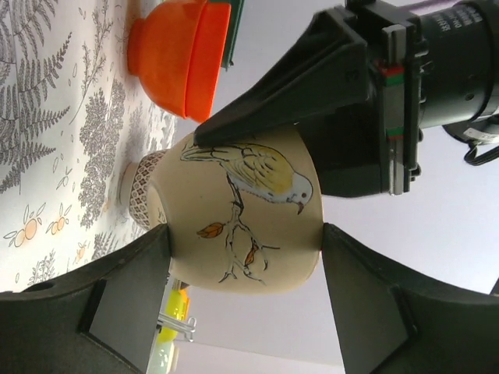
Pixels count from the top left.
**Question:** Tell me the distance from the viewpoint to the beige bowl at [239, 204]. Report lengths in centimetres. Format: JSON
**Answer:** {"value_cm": 13.3}

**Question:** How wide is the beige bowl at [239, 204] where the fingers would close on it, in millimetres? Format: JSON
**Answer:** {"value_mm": 89}

